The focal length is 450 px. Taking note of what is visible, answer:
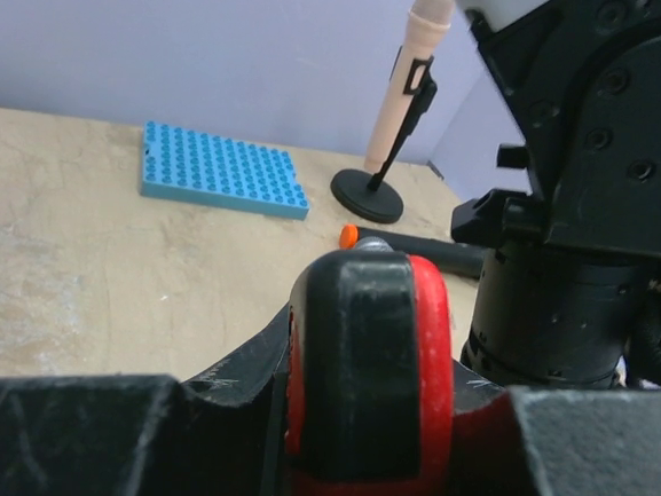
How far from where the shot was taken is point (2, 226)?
381mm

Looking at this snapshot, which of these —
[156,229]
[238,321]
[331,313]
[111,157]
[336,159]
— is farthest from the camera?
[336,159]

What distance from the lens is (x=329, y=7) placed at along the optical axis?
0.619 metres

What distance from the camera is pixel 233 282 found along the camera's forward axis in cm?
43.7

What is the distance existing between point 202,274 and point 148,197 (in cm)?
11.7

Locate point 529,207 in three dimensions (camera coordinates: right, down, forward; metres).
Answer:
(0.061, -0.012, 0.135)

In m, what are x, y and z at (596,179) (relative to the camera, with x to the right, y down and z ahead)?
(0.069, -0.018, 0.114)

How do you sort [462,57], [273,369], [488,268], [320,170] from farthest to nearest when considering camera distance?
[462,57], [320,170], [488,268], [273,369]

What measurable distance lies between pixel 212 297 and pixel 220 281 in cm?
2.2

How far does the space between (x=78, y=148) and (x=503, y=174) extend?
645 millimetres

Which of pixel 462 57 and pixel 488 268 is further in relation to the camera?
pixel 462 57

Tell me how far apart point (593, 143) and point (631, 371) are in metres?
0.094

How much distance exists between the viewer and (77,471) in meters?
0.031

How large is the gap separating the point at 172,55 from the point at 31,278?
354 mm

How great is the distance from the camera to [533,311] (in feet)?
0.505

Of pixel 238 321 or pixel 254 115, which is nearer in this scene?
pixel 238 321

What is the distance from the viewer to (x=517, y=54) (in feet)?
0.361

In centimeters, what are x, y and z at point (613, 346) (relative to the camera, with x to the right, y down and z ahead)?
(9.8, 3.4, 15.2)

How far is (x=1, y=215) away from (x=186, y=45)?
0.315 meters

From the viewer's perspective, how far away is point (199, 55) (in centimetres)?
59.4

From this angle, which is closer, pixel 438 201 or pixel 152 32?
pixel 152 32

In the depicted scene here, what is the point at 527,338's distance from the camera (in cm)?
15.9

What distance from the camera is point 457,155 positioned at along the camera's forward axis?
0.867 meters
